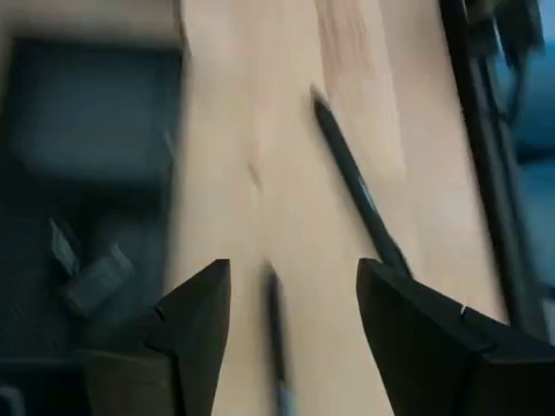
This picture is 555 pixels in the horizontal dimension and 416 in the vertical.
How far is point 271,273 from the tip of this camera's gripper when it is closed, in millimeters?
103

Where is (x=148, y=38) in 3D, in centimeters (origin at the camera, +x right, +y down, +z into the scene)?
(-7.9, -10.4, 22.5)

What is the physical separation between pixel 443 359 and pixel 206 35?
22.7cm

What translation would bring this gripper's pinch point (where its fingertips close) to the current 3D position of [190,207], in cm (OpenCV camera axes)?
(-5.2, -2.0, 9.9)

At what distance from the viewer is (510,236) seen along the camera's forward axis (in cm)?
24.7

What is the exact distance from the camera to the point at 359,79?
252 mm

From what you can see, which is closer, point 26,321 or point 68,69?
point 26,321

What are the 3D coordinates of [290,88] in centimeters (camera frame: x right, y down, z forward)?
(0.8, -7.6, 23.9)

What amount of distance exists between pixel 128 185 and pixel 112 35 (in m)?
0.10

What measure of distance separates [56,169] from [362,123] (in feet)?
0.61

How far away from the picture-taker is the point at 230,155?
0.723 feet

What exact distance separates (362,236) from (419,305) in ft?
0.50

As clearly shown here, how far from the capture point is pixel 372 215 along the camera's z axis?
0.23m

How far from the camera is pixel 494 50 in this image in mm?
264

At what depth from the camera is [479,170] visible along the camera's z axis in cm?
25.7

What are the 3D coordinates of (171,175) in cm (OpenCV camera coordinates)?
(-6.0, -1.9, 20.9)

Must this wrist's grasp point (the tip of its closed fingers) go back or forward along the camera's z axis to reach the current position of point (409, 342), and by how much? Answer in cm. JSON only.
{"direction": "back", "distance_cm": 2.9}

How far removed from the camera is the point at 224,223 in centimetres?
21.1

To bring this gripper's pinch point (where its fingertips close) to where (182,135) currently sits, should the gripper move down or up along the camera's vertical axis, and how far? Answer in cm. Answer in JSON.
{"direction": "up", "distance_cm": 6.2}

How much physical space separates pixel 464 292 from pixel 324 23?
0.641ft

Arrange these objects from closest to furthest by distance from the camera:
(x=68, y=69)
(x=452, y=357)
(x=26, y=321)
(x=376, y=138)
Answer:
1. (x=452, y=357)
2. (x=26, y=321)
3. (x=68, y=69)
4. (x=376, y=138)

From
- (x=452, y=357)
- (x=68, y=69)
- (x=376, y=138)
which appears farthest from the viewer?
(x=376, y=138)

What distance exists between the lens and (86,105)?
0.21 meters

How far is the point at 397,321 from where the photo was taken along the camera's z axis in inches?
3.36

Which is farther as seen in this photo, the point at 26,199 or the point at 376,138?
the point at 376,138

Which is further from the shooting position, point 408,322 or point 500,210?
point 500,210

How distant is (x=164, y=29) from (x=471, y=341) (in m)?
0.24
